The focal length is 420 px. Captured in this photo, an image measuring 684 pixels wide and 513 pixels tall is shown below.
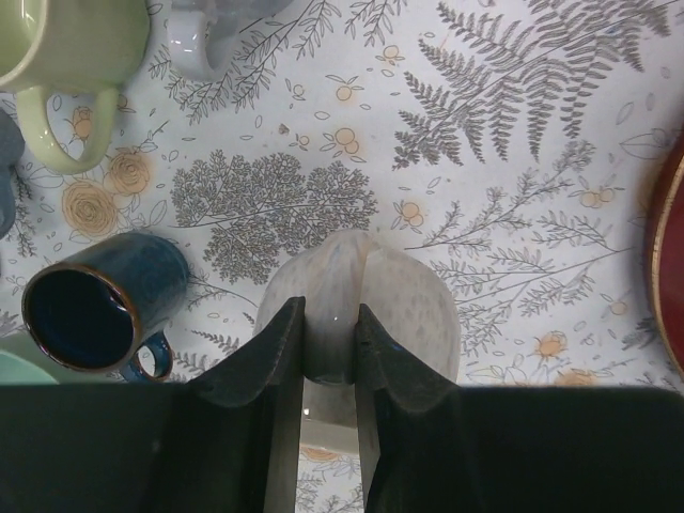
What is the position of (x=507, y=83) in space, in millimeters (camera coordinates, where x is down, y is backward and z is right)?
(-98, -231, 96)

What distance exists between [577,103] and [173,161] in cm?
24.0

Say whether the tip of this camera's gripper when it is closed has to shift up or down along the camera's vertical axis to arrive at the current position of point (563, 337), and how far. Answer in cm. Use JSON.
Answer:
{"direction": "down", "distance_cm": 3.3}

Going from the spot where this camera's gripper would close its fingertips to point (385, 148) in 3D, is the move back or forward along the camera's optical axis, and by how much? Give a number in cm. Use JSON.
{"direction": "forward", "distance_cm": 10.0}

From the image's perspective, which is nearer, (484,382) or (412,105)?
(412,105)

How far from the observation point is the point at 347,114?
24.5 centimetres

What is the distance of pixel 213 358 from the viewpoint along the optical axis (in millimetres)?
310

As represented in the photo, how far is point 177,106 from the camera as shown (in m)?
0.252

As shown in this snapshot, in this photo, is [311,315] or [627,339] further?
[627,339]

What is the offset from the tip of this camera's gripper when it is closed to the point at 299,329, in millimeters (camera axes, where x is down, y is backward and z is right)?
(1, 37, -8)

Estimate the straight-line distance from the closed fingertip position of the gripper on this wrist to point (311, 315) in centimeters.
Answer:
2.5

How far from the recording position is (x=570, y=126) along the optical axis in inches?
9.25

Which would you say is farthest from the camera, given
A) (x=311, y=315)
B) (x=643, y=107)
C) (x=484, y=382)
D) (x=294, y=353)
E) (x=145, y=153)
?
(x=484, y=382)

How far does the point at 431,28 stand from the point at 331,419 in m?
0.206

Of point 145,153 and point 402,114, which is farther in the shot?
point 145,153

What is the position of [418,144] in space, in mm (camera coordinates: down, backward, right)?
(-68, -246, 50)

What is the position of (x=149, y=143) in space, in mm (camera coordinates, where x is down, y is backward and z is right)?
(-73, -262, -116)

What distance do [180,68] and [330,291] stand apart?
116 millimetres

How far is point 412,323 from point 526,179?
143 millimetres

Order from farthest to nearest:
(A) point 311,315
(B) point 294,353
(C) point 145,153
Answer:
(C) point 145,153 > (A) point 311,315 > (B) point 294,353

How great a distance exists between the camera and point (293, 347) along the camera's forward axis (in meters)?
0.099

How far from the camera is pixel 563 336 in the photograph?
0.277m

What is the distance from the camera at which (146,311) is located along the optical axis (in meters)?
0.223

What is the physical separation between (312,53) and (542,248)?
0.180m

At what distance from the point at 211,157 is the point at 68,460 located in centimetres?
25.0

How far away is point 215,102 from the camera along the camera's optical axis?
250 mm

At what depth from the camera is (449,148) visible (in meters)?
0.245
